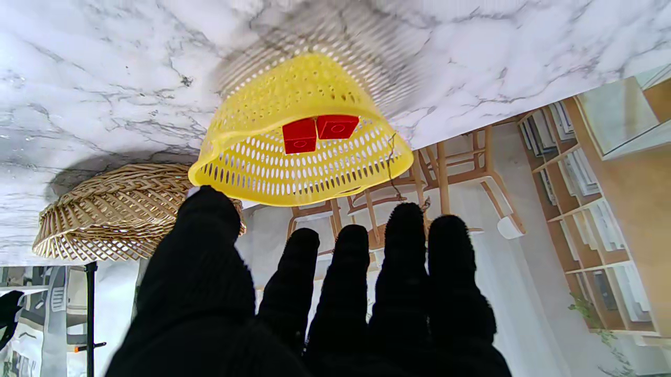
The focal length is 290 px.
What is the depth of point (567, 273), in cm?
58.1
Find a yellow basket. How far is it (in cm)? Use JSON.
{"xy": [304, 88], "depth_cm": 17.8}
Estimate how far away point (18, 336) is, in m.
1.696
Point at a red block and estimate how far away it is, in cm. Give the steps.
Pixel: (336, 126)
Endpoints: (316, 126), (355, 126)
Apparent size = 355 − 316 = 39 px
Real size ≈ 3.6 cm
Distance = focal length × real size / apparent size = 290 × 3.6 / 39 = 26.8 cm
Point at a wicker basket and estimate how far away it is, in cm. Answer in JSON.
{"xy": [108, 221], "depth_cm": 28.4}
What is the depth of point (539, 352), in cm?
53.1
